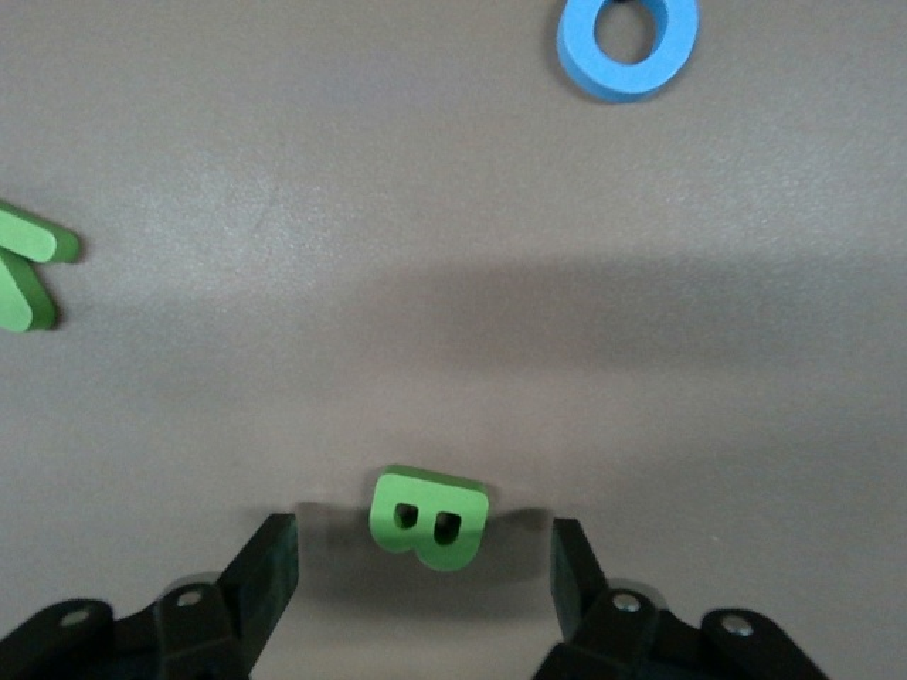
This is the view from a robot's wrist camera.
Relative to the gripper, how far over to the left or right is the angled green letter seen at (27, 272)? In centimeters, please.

10.6 cm left

